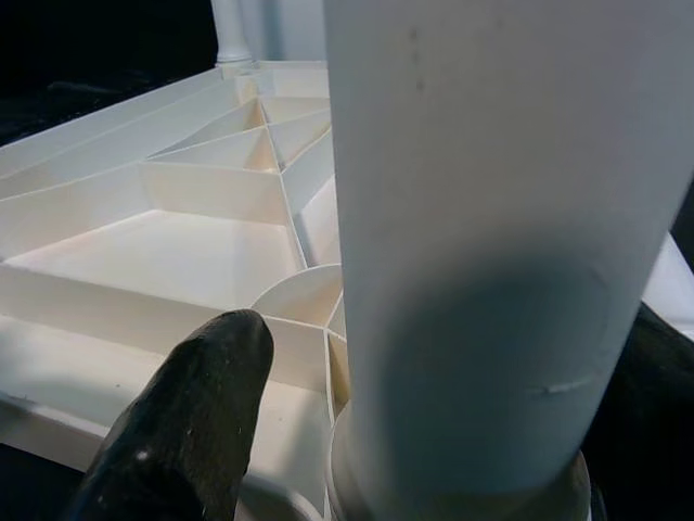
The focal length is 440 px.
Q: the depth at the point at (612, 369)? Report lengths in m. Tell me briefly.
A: Estimated at 0.063 m.
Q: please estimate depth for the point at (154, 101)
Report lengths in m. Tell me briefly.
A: 0.381 m.
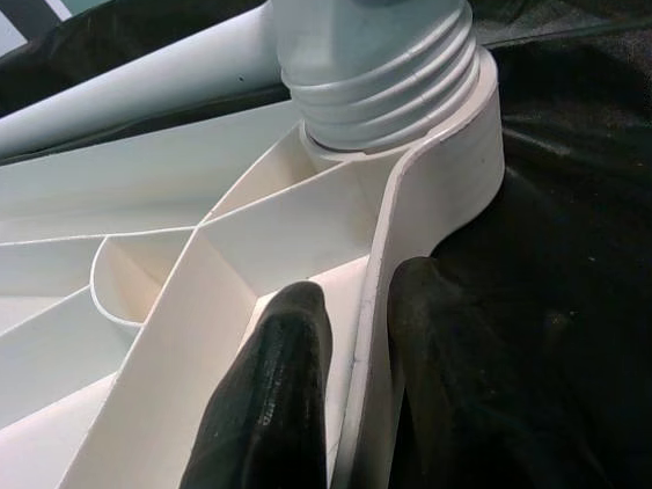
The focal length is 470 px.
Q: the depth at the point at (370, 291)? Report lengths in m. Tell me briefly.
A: Estimated at 0.088 m.
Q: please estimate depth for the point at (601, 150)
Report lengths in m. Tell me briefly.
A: 0.130 m.
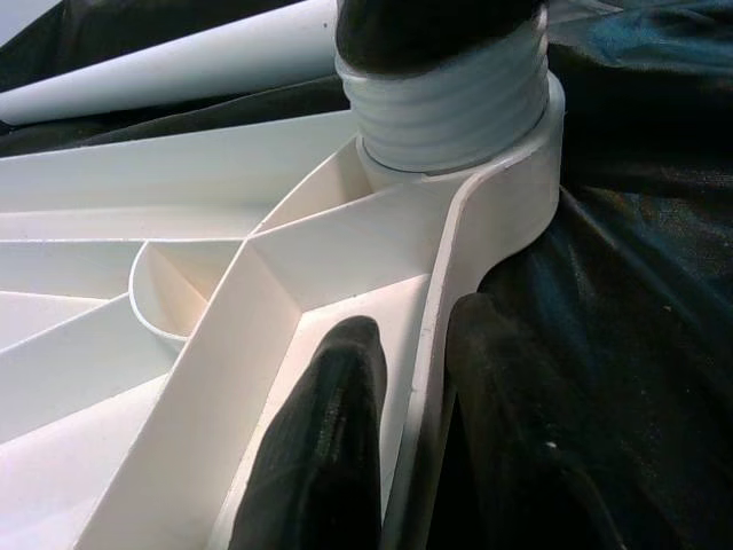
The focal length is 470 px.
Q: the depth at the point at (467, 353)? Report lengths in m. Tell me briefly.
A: Estimated at 0.081 m.
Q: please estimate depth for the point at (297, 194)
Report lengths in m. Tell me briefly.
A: 0.157 m.
